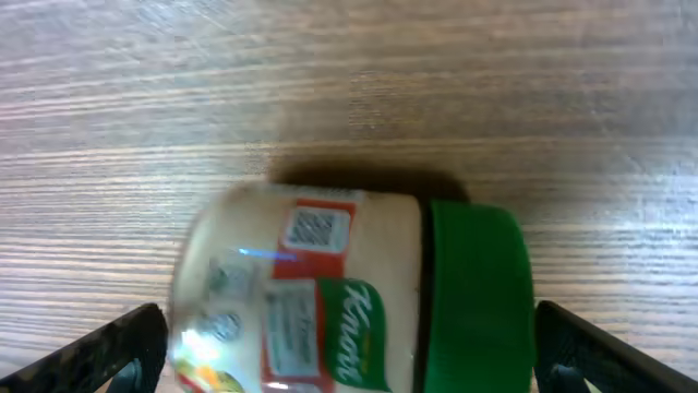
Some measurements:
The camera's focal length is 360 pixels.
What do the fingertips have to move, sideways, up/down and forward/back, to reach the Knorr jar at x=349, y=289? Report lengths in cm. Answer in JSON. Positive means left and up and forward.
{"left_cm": -0.1, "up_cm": 1.9, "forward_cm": -0.9}

